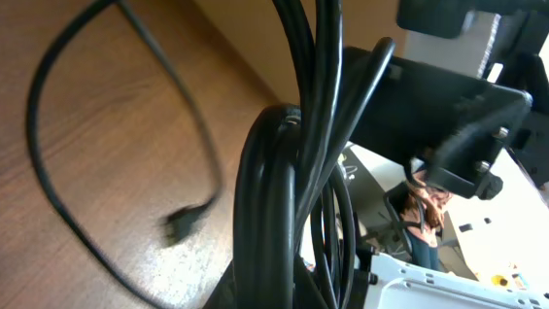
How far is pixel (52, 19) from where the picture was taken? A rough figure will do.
Estimated at 42 cm.
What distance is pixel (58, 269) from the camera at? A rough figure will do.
It's 29 cm away.
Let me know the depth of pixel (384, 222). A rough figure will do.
I'd estimate 263 cm.
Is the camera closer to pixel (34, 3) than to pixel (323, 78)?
no
